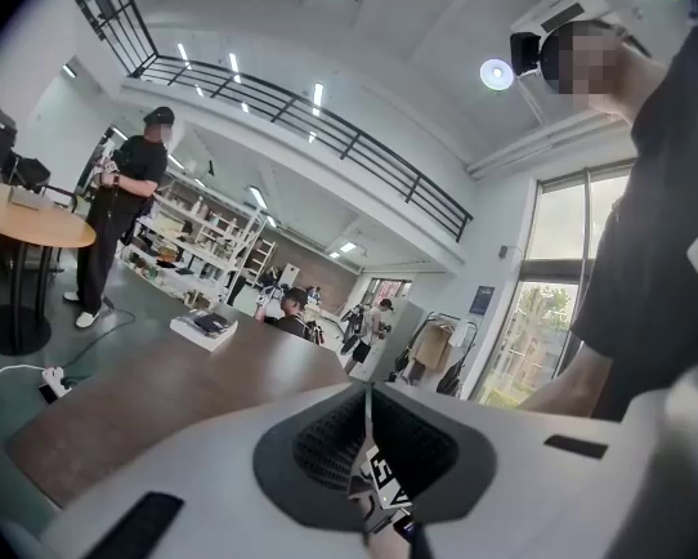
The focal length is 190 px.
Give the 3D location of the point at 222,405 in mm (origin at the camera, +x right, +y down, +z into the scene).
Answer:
(-327, 312, 398)

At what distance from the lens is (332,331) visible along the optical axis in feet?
18.846

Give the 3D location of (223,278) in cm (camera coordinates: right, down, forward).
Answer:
(-174.8, -1.7, 250.0)

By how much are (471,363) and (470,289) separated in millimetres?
1179

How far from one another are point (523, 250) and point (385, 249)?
294.0cm

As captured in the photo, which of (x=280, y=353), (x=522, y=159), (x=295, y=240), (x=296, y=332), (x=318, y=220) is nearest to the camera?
(x=280, y=353)

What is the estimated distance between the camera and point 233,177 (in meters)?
4.356

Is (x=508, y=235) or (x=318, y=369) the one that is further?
(x=508, y=235)

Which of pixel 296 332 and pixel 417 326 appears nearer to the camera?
pixel 296 332

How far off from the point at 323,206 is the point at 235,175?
2.591 meters

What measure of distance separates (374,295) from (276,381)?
17.314 ft

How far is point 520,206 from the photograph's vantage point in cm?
237.4

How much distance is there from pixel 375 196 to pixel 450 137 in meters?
2.425

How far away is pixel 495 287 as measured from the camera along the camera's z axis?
233.0 cm

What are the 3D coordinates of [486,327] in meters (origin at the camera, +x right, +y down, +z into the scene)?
(1.819, 0.643, 2.189)

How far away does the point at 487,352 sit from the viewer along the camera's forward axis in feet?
7.064

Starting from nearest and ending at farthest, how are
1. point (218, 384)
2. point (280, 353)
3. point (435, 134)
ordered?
1. point (218, 384)
2. point (280, 353)
3. point (435, 134)

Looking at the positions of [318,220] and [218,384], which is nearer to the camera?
[218,384]

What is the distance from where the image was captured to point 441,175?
129.99 inches

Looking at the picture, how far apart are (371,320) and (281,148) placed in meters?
2.927

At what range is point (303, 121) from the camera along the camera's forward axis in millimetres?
2657

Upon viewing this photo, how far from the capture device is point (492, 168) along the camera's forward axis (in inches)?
116.21

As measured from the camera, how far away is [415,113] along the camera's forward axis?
2962mm
